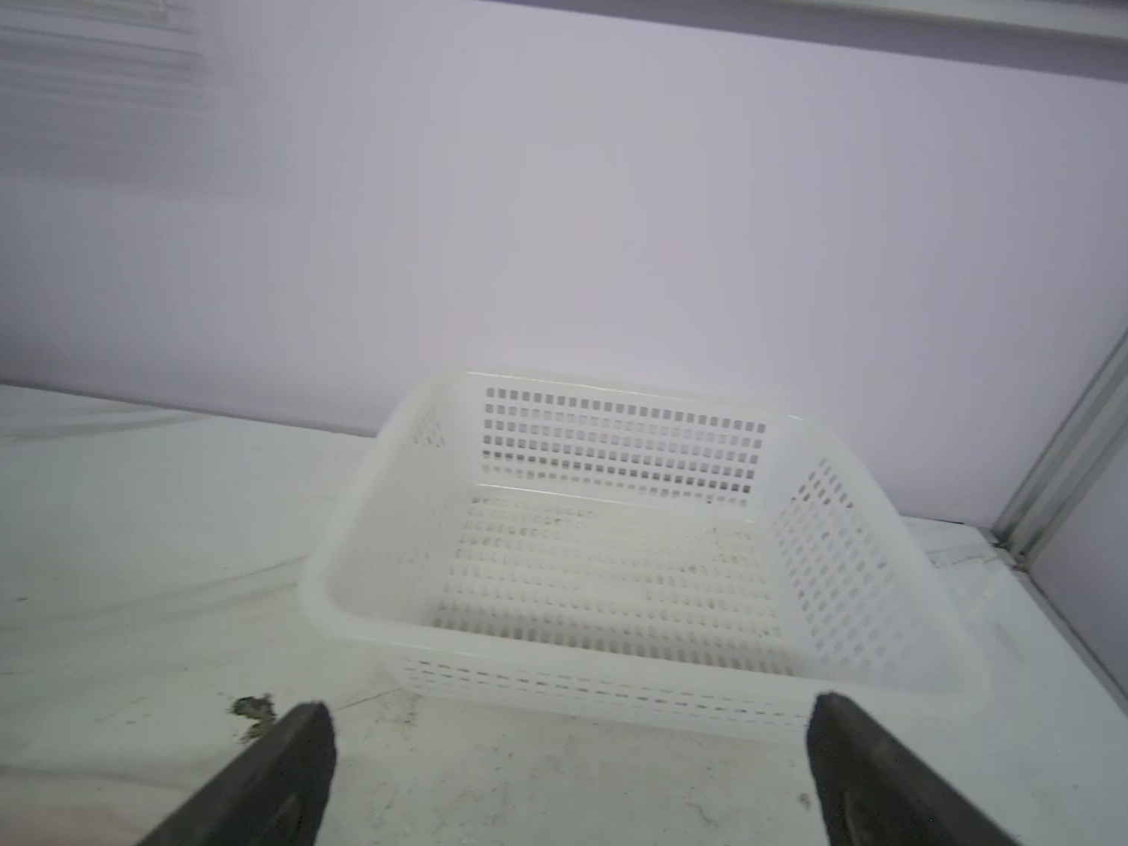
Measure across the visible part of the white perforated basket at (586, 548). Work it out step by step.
Actual span ≈ 34.8 cm
Edge pixels: (335, 513), (946, 597)
Apparent span = √((946 - 335)² + (597 - 513)²) = 617 px
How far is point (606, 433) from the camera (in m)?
0.45
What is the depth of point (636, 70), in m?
0.38
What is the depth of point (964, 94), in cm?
36.4
